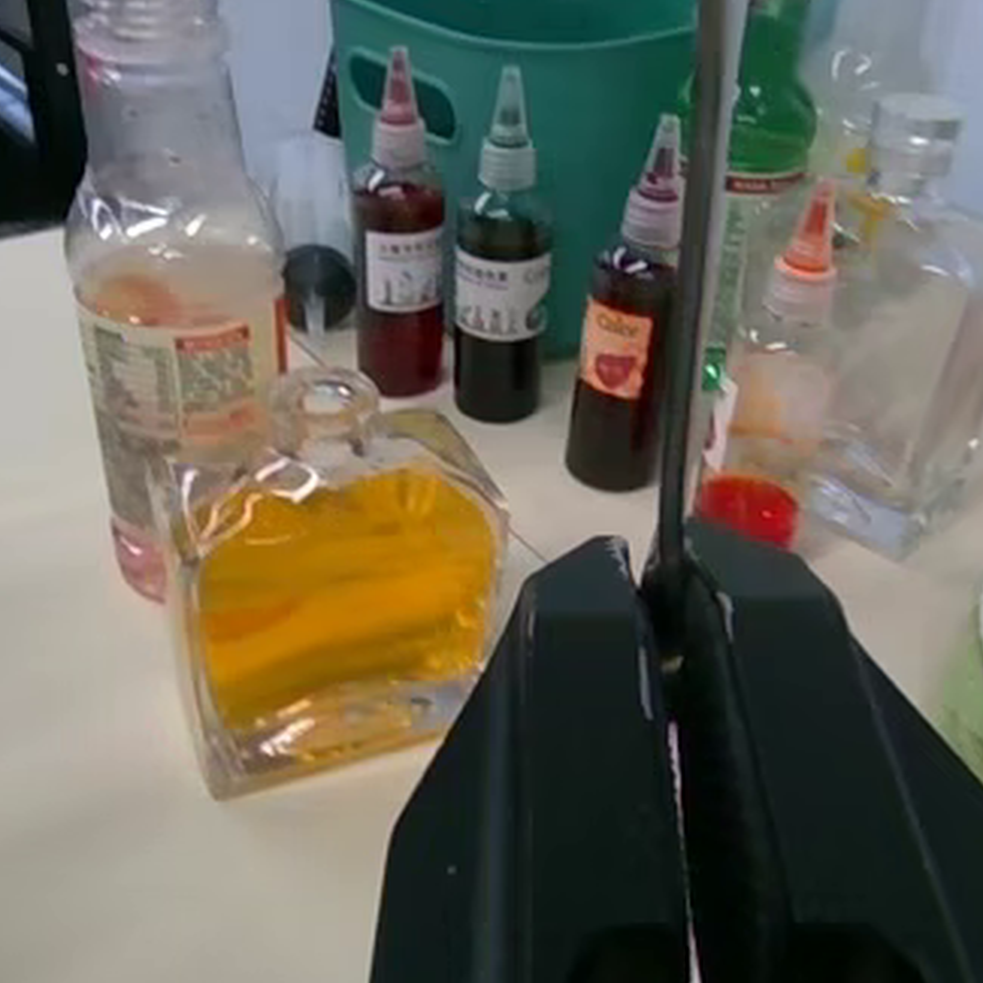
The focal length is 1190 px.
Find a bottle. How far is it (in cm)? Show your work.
Position in the image: (173, 231)
Edges: (75, 293), (275, 260)
Apparent span = sqrt((275 - 75)**2 + (293 - 260)**2) = 203 px
Real span ~ 6.0 cm
Distance from the camera = focal length * real span / apparent span = 1190 * 6.0 / 203 = 35.2 cm
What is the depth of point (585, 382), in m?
0.46
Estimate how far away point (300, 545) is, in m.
0.33
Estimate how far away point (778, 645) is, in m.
0.07
